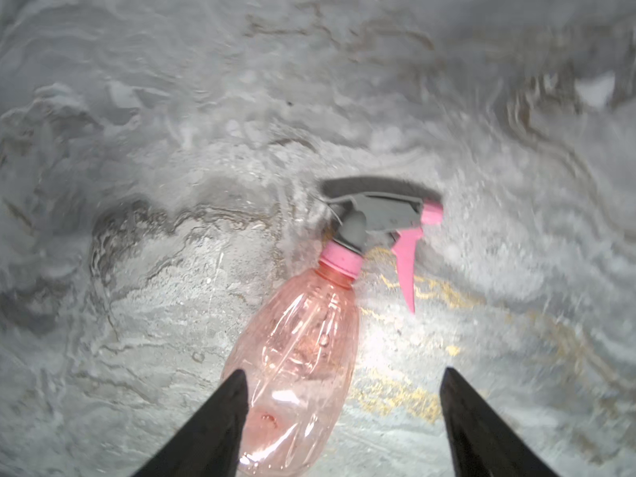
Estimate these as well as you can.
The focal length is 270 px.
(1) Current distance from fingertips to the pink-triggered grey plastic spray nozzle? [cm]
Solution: approximately 12.3 cm
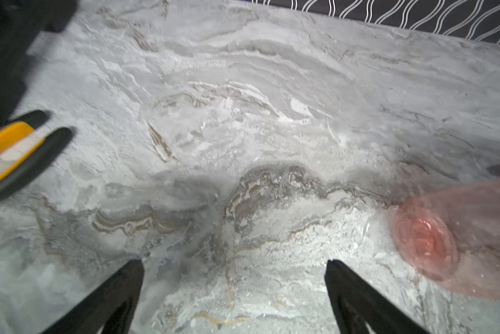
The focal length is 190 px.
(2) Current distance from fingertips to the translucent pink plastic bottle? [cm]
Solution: approximately 28.0 cm
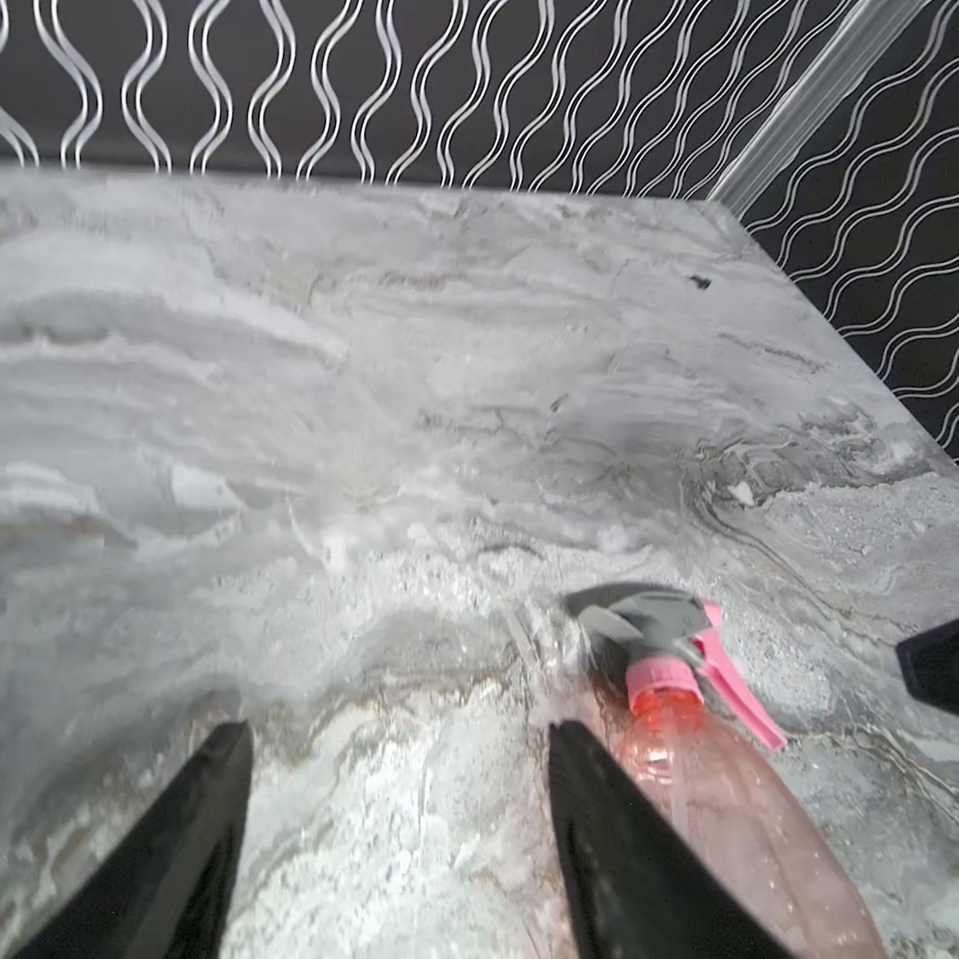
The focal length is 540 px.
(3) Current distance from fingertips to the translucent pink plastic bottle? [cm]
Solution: approximately 20.6 cm
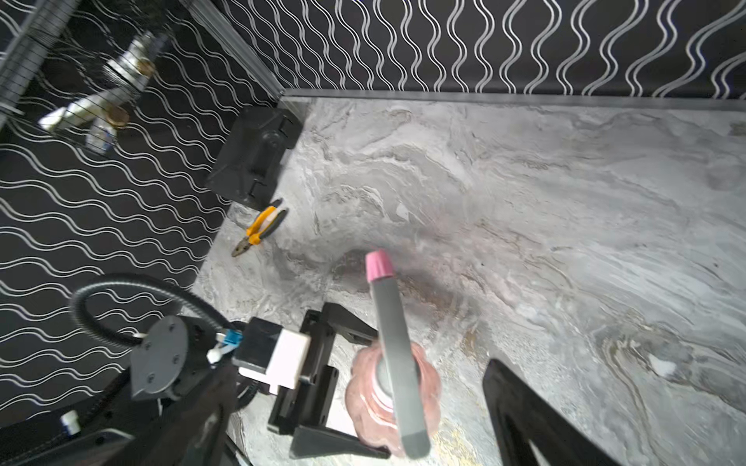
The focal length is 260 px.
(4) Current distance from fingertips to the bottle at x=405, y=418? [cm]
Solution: approximately 3.6 cm
